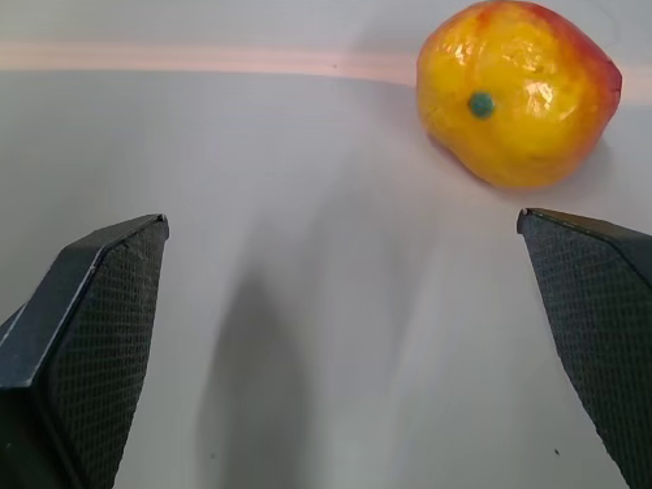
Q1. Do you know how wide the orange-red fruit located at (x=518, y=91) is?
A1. 5.9 cm

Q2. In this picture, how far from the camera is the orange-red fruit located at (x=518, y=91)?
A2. 14.5 cm

